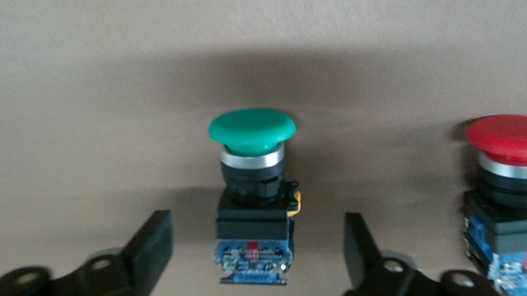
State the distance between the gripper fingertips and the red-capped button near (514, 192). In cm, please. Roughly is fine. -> 11 centimetres
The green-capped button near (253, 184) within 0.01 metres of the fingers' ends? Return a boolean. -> False
